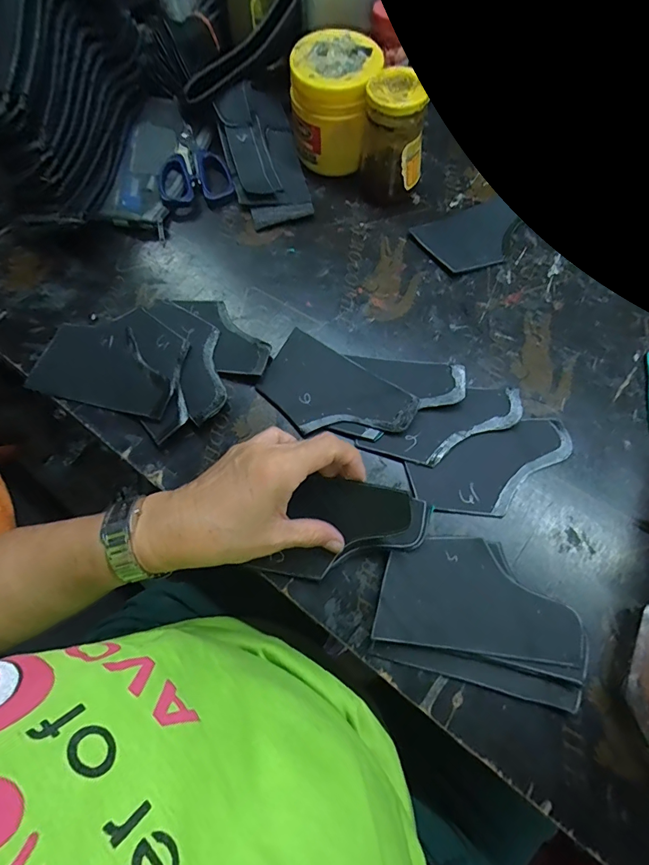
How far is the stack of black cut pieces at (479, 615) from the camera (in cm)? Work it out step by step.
Endpoints: (381, 583), (587, 645)
True size ≈ 15.6 cm
Size in the image = √((587 − 381)² + (645 − 583)²) = 215 px
Focal length ≈ 420 px
Distance from the camera = focal length × true size ÷ size in the image = 420 × 15.6 ÷ 215 = 30.5 cm
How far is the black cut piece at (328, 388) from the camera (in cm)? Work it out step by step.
Endpoints: (276, 353), (407, 429)
True size ≈ 13.4 cm
Size in the image = √((407 − 276)² + (429 − 353)²) = 151 px
Distance from the camera = focal length × true size ÷ size in the image = 420 × 13.4 ÷ 151 = 37.3 cm
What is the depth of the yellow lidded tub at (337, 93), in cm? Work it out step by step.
Endpoints: (345, 29), (310, 171)
True size ≈ 15.6 cm
Size in the image = √((345 − 310)² + (171 − 29)²) = 146 px
Distance from the camera = focal length × true size ÷ size in the image = 420 × 15.6 ÷ 146 = 44.9 cm
